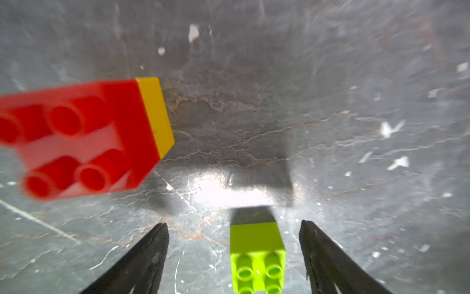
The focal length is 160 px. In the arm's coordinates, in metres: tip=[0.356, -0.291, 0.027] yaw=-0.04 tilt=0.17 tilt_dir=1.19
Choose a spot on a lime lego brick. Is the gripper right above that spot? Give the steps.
Lime lego brick: pixel (256, 254)
Where the gripper would land: (233, 218)
Offset right in the image ≈ 0.012 m
Offset up in the image ≈ -0.008 m
Image right, in the arm's axes = (cos(yaw), sin(yaw)) = (cos(-0.04), sin(-0.04)) = (0.999, -0.040)
Image up, in the arm's axes = (-sin(yaw), cos(yaw)) = (0.040, 0.999)
Move = offset right × image right + offset up × image up = 0.012 × (0.999, -0.040) + (-0.008) × (0.040, 0.999) = (0.012, -0.008) m
Target = tip + move = (0.356, -0.291) + (0.012, -0.008) = (0.368, -0.299) m
Length of the move = √(0.012² + (-0.008)²) = 0.014 m
Lined up (within 0.02 m)? 0.014 < 0.02, so yes
